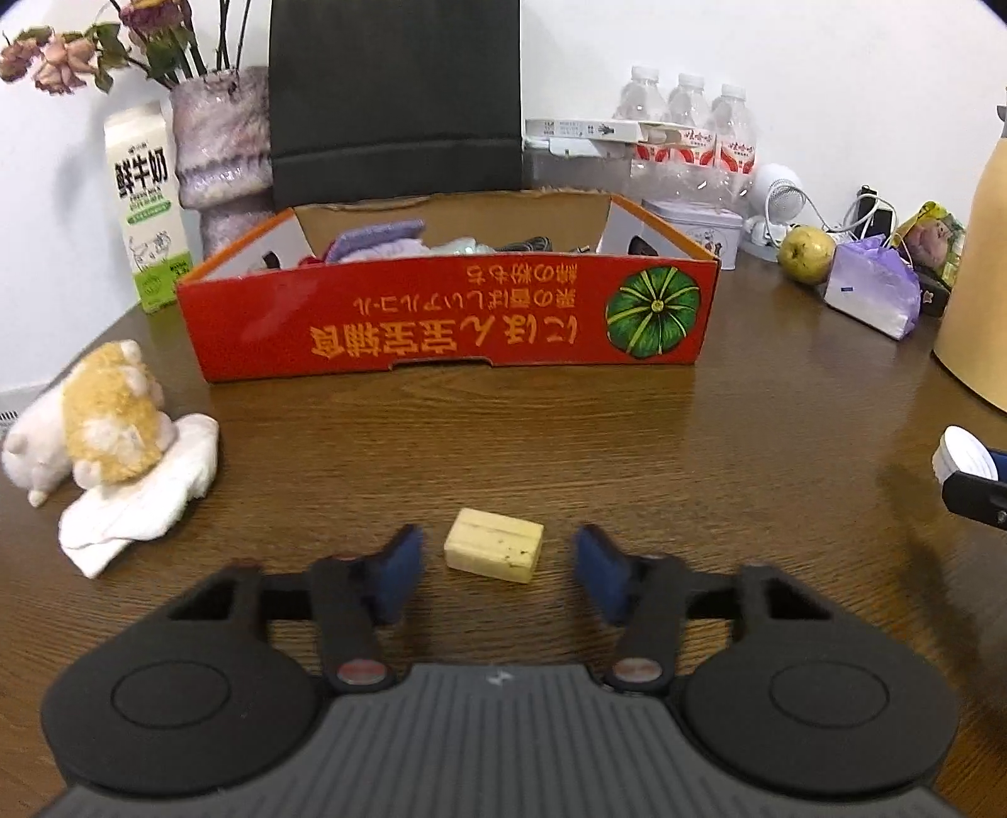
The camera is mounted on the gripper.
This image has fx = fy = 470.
1. Camera-to-open red cardboard box range?
25.5 cm
2. length the small pale yellow block please
3.3 cm
3. If I drew a straight line from the white cloth at column 138, row 503 to the brown table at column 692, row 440, how long would it be?
26.5 cm
4. 4 cm: is the small pale yellow block wider than that?
No
